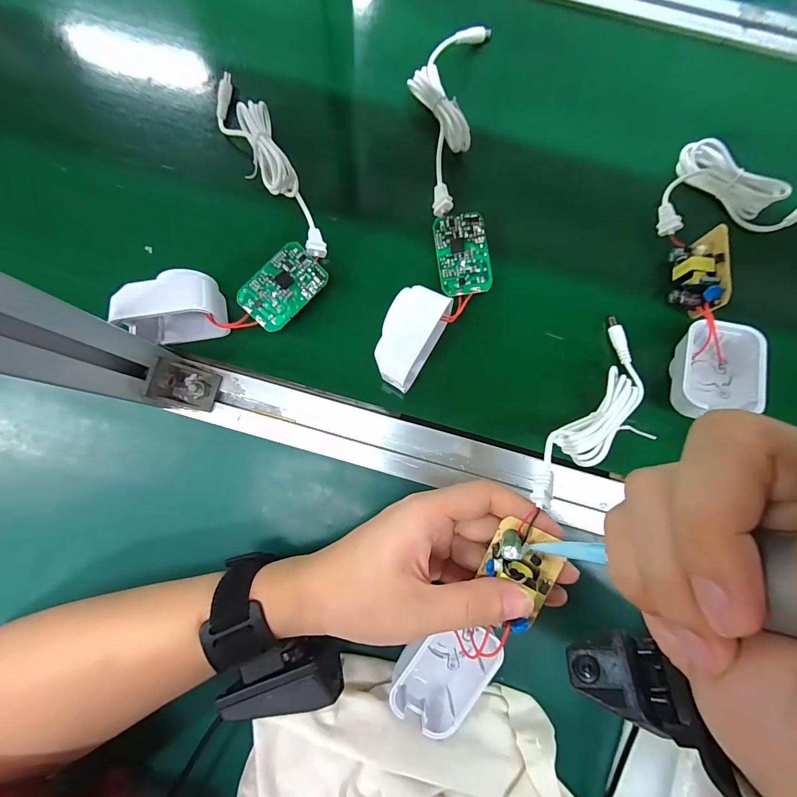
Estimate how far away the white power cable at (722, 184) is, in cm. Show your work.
Endpoints: (657, 209), (796, 209)
Physical size ≈ 11.3 cm
Size in the image = 796 - 657 = 139 px
Focal length ≈ 380 px
Depth = focal length · physical size / size in the image = 380 · 11.3 / 139 = 30.9 cm
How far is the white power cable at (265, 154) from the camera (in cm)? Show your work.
Endpoints: (225, 71), (320, 259)
Physical size ≈ 16.9 cm
Size in the image = √((320 - 225)² + (259 - 71)²) = 211 px
Depth = focal length · physical size / size in the image = 380 · 16.9 / 211 = 30.4 cm
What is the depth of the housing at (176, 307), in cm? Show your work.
Endpoints: (107, 317), (225, 299)
Physical size ≈ 8.4 cm
Size in the image = √((225 - 107)² + (317 - 299)²) = 119 px
Depth = focal length · physical size / size in the image = 380 · 8.4 / 119 = 26.8 cm
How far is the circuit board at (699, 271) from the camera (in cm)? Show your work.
Endpoints: (726, 224), (692, 318)
Physical size ≈ 7.4 cm
Size in the image = √((726 - 692)² + (318 - 224)²) = 100 px
Depth = focal length · physical size / size in the image = 380 · 7.4 / 100 = 28.1 cm
